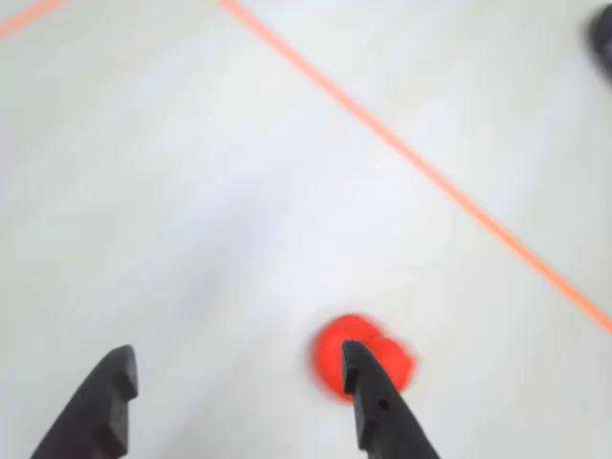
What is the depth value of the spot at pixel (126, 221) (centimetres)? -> About 24.3 centimetres
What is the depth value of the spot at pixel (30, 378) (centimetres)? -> About 20.3 centimetres
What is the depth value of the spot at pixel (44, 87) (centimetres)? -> About 25.6 centimetres
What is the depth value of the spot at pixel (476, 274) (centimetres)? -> About 27.2 centimetres
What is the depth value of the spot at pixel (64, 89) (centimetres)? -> About 25.7 centimetres
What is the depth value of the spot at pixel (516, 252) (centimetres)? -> About 28.0 centimetres
